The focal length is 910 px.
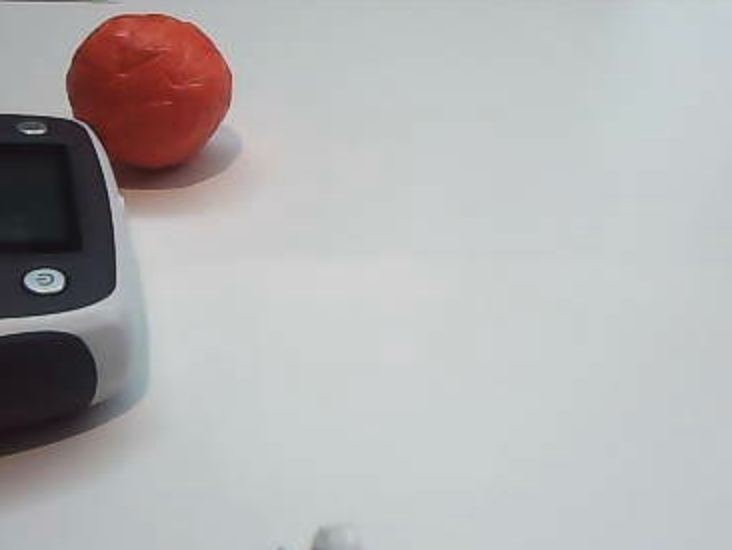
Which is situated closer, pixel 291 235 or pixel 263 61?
pixel 291 235

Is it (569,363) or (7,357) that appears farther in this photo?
(569,363)

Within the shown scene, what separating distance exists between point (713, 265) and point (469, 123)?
6.48 inches

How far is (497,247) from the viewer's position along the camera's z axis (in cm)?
40.3

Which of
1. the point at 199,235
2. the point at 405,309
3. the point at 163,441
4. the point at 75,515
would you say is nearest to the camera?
the point at 75,515

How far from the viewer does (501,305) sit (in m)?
0.37

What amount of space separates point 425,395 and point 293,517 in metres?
0.07

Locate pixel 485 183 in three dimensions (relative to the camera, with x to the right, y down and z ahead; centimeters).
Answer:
(5.9, -4.6, 44.8)

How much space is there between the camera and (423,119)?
0.51 m

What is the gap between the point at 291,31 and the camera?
2.013ft

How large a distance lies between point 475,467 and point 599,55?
0.37 meters

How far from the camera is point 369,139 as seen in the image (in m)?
0.48

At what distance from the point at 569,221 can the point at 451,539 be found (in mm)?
190

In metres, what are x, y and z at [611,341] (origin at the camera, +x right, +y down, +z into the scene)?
(0.094, 0.025, 0.351)

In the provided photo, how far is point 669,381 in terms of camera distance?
13.10 inches

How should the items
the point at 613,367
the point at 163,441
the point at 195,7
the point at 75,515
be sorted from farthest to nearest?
1. the point at 195,7
2. the point at 613,367
3. the point at 163,441
4. the point at 75,515

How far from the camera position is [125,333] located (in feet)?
1.00

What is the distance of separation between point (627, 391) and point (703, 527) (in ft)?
0.20

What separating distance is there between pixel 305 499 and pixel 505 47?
0.39 m

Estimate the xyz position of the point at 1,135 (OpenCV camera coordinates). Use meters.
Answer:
(-0.153, -0.059, 0.384)

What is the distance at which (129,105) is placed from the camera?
0.41m

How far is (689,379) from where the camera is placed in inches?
13.14
